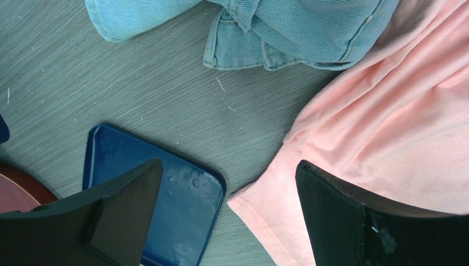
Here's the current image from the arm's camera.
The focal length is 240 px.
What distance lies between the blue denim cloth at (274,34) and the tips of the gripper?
About 3.8 in.

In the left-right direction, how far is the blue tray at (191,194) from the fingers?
1.8 in to the left.

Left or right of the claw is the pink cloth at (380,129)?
Right.

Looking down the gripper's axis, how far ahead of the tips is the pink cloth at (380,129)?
About 2.1 in.

